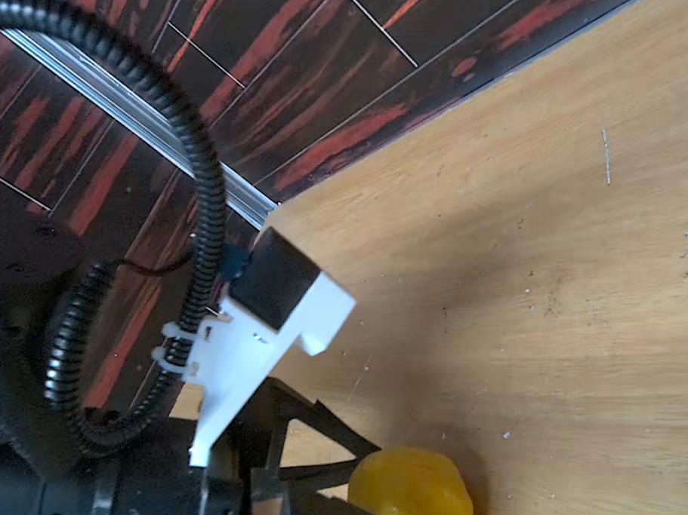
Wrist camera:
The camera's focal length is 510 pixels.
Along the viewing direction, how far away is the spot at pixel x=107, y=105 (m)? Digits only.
0.843

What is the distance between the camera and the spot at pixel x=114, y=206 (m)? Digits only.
0.828

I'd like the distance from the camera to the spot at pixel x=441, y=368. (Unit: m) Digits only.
0.339

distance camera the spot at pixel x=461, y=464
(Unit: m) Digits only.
0.280

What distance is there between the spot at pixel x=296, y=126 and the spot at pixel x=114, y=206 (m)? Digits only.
0.328

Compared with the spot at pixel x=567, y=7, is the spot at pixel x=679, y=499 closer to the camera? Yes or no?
yes

